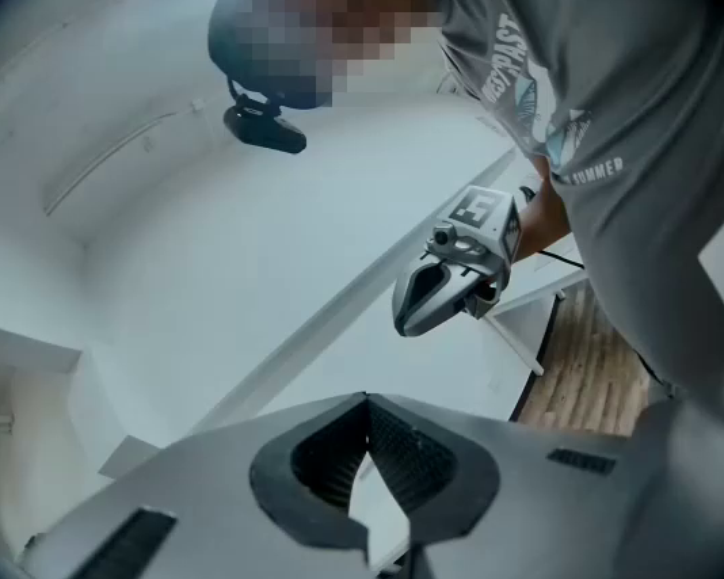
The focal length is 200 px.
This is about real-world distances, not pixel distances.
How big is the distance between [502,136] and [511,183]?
1.13 m

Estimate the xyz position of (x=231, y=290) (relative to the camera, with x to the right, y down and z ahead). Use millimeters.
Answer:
(-609, 6, 864)

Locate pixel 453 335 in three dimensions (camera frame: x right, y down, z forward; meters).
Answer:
(0.565, 0.286, 1.182)

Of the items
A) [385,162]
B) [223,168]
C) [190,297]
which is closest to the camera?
[190,297]

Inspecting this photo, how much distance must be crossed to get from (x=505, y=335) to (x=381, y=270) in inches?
38.93

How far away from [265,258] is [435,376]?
1.12m

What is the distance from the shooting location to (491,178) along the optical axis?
1628mm

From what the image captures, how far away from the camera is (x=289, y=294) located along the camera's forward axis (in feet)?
2.99

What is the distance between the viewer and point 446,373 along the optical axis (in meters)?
1.11

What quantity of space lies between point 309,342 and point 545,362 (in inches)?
69.47

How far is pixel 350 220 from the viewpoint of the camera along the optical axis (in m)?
1.09

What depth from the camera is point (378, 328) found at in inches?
43.53

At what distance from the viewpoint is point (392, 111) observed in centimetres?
157.3

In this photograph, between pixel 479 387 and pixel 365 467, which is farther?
pixel 479 387

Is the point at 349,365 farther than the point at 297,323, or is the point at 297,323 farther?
the point at 349,365

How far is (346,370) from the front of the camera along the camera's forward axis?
3.325 feet

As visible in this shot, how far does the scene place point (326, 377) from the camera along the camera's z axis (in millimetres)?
986

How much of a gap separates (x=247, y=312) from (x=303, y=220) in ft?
1.78

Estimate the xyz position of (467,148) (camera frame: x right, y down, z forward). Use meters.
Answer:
(1.036, -1.409, 1.660)

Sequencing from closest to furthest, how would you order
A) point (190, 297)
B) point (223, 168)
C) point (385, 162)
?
point (190, 297), point (223, 168), point (385, 162)

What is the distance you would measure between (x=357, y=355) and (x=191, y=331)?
818mm

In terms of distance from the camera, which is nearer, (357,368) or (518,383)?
(357,368)

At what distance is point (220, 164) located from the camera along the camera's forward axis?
106.1 cm
